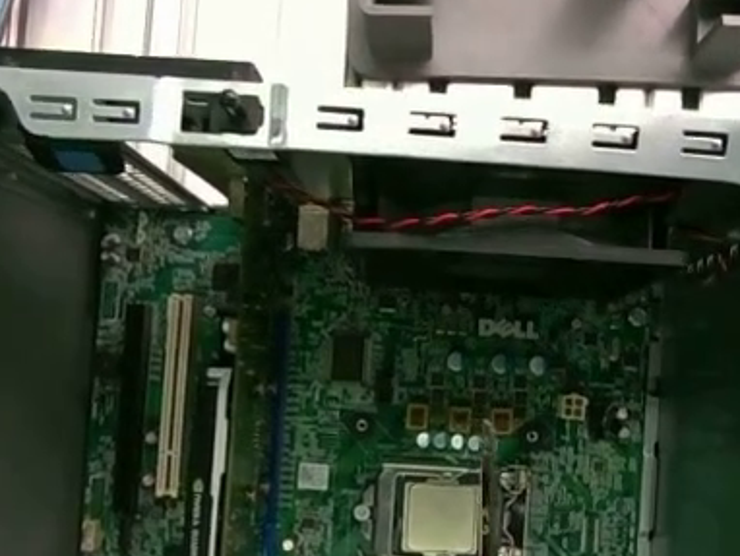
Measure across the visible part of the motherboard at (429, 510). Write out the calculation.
Real size ≈ 24.2 cm
Edges: (87, 476), (635, 531)
Size in pixels = √((635 - 87)² + (531 - 476)²) = 551 px
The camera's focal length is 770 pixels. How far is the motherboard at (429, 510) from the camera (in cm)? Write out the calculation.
Distance from the camera = focal length · real size / size in pixels = 770 · 24.2 / 551 = 33.8 cm
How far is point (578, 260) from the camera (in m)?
0.199
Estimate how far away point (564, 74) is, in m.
0.352
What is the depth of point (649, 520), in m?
0.345
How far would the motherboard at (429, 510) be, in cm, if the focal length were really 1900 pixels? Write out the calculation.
Distance from the camera = focal length · real size / size in pixels = 1900 · 24.2 / 551 = 83.4 cm
